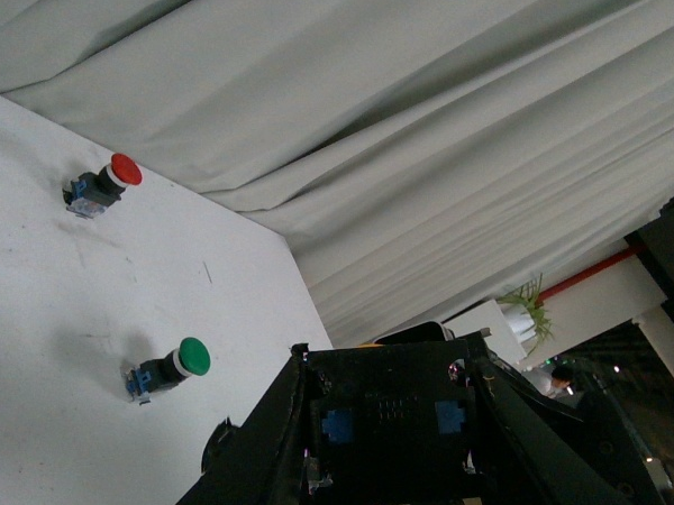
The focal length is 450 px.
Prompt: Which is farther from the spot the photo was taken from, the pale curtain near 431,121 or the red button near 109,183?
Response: the pale curtain

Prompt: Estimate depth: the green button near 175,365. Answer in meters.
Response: ~0.404 m

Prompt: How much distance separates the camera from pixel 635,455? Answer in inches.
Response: ~6.3 in

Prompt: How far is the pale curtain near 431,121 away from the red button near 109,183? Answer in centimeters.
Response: ~54.5 cm

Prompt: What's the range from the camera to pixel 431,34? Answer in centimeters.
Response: ~60.2 cm

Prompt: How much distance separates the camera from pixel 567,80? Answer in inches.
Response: ~30.8 in

